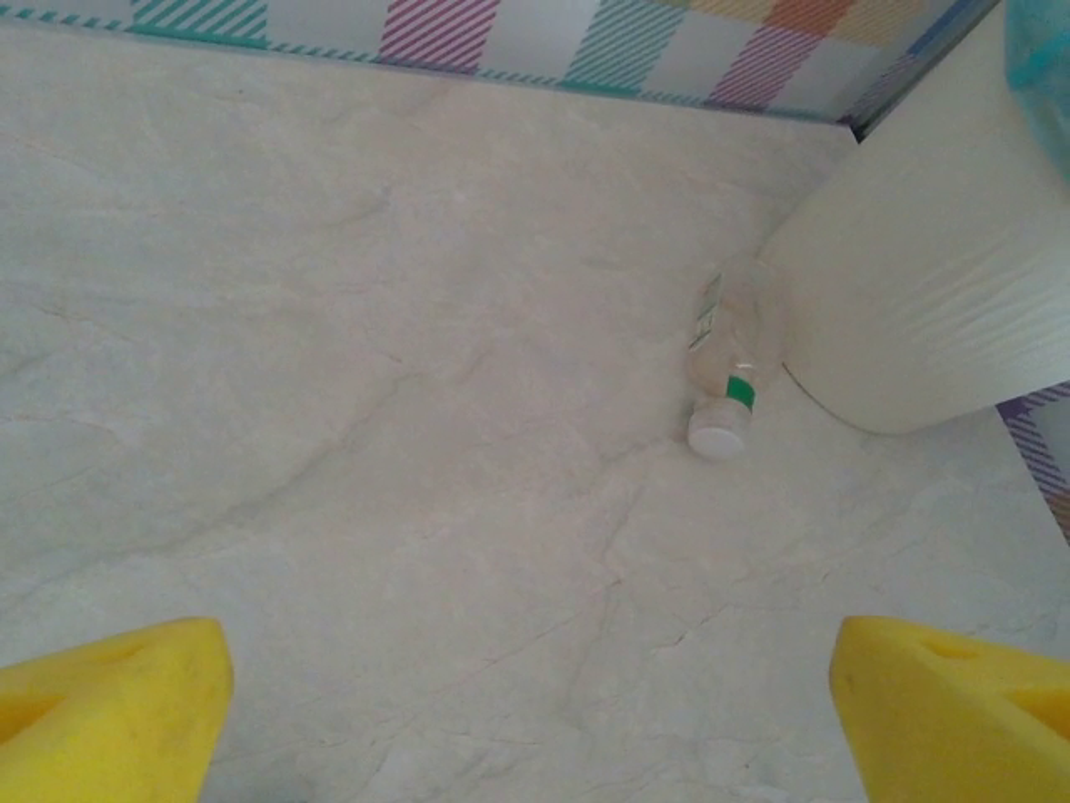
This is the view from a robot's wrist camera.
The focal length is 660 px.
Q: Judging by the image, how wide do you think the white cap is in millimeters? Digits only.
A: 39
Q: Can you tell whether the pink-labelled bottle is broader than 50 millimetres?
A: Yes.
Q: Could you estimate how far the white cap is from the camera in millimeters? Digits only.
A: 443
